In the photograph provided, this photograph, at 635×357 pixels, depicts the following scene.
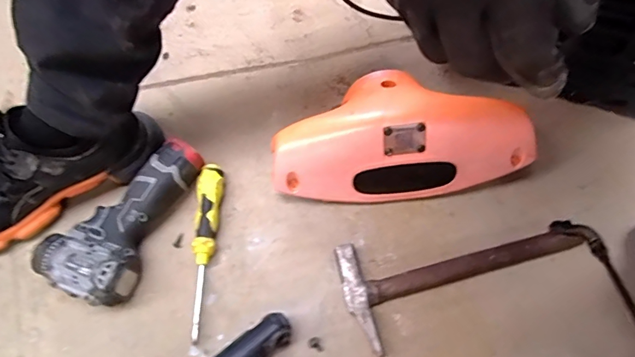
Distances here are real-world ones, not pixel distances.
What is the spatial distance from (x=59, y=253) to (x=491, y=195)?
499 millimetres

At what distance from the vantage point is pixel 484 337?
468 millimetres

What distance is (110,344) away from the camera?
1.577 feet

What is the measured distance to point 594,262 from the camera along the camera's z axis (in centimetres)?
49.5

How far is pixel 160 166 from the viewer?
500 millimetres

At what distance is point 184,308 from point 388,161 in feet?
0.925

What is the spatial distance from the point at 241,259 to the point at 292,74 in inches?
10.67

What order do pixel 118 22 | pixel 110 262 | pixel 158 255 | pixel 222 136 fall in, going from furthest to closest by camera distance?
pixel 222 136 > pixel 158 255 > pixel 110 262 > pixel 118 22

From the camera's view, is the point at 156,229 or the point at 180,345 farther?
the point at 156,229

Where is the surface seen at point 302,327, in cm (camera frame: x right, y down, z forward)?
(-1.7, 16.4, 48.0)

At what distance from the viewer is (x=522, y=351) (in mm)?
466

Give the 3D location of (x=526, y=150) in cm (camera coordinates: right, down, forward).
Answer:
(23.6, -3.1, 49.2)

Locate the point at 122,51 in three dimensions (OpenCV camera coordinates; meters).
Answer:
(-0.174, -0.113, 0.388)

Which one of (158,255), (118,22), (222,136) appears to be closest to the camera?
(118,22)

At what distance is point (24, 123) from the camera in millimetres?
446

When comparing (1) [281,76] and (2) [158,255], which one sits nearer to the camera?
(2) [158,255]

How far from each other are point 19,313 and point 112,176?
18.3cm

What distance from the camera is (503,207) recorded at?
0.537 metres

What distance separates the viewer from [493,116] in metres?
0.469

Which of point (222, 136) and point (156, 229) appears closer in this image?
point (156, 229)

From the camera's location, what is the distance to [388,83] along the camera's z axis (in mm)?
546

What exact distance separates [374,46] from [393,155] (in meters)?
0.227

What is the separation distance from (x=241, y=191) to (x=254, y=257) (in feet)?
0.283
